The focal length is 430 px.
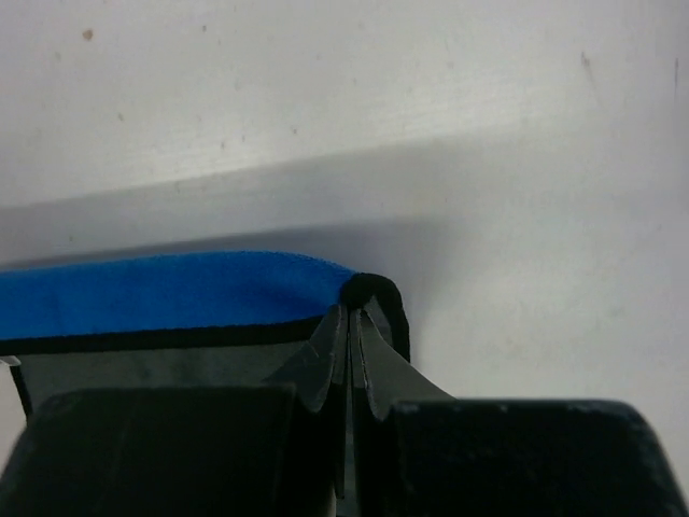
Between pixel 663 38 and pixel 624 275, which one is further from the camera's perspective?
pixel 624 275

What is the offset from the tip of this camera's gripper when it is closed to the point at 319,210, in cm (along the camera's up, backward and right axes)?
(4.9, -9.6, -1.8)

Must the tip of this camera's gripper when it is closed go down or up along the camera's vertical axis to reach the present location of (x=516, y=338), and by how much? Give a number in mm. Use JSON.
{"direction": "down", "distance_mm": 25}

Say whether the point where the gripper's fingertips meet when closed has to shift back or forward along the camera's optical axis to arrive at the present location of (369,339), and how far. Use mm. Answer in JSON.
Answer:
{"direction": "back", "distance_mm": 41}

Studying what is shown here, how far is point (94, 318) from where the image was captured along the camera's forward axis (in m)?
0.26

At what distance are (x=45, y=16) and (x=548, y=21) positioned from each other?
27.5 centimetres

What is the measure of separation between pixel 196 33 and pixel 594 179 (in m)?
0.23

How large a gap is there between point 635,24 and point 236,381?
29.1 cm

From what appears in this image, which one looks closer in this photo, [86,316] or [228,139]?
[228,139]

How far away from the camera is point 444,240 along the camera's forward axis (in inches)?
9.40

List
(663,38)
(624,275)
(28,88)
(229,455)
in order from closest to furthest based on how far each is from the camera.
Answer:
(229,455) → (663,38) → (624,275) → (28,88)

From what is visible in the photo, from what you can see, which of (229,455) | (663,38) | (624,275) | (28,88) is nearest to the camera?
(229,455)

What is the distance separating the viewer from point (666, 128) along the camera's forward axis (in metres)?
0.21

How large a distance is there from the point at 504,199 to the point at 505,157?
0.073 feet

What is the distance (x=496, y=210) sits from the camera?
23.1 centimetres

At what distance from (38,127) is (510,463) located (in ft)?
1.06

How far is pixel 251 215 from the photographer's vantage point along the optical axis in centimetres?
25.2

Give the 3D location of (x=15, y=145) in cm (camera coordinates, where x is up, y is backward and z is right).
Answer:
(7.5, -26.3, -21.2)

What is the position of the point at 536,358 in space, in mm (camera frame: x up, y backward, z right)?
(-55, -249, 108)

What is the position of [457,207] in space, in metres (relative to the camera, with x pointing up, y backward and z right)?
(0.032, -0.233, 0.057)

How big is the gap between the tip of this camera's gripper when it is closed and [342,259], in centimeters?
10.3

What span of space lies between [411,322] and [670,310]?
5.59 inches

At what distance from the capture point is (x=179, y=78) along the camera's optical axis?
9.35 inches

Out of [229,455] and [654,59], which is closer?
[229,455]

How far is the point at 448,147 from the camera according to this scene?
0.742 feet

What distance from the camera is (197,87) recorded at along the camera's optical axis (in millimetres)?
237

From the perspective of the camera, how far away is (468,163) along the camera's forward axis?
22.7cm
